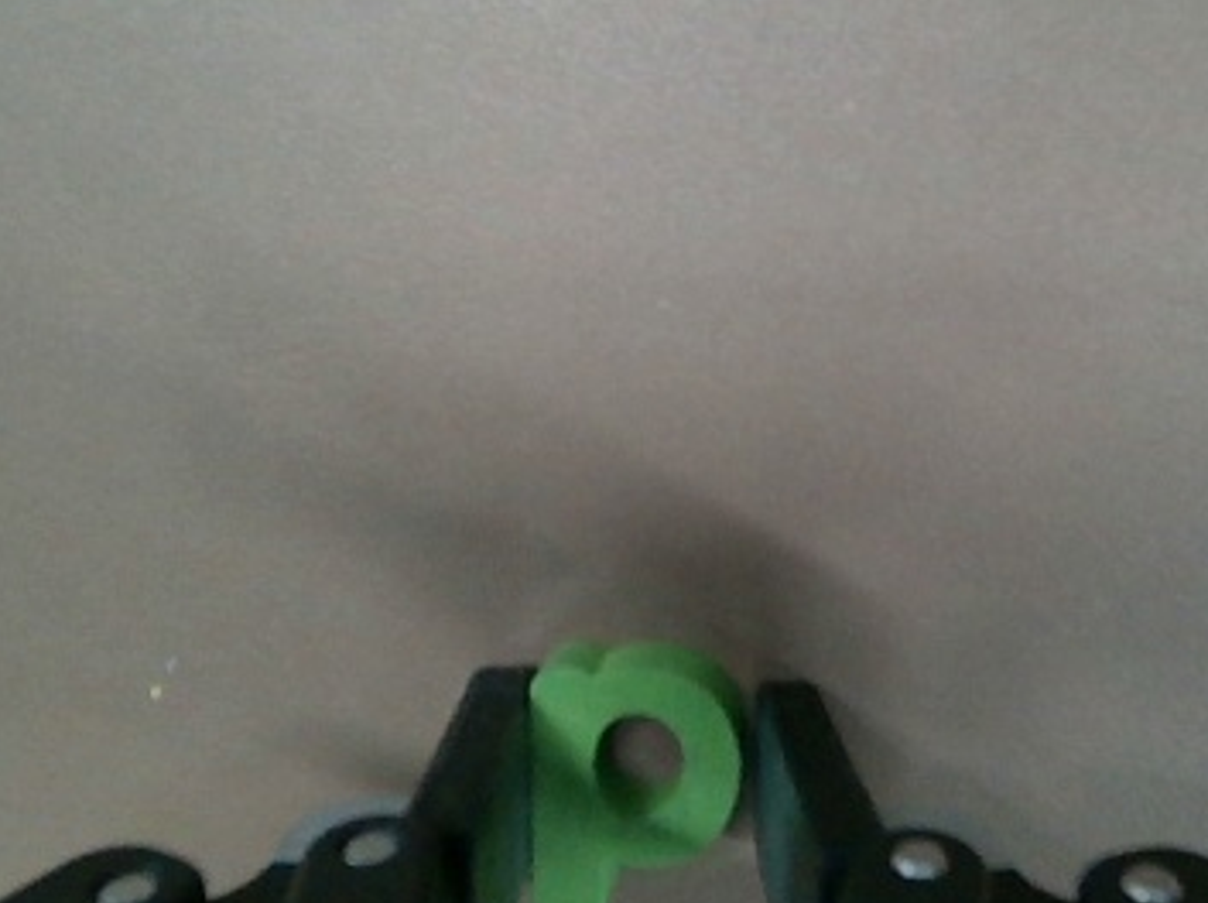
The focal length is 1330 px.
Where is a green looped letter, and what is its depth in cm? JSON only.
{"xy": [607, 822], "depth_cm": 14.9}
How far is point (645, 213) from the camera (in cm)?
15.1
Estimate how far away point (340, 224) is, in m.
0.153
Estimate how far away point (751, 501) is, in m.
0.154
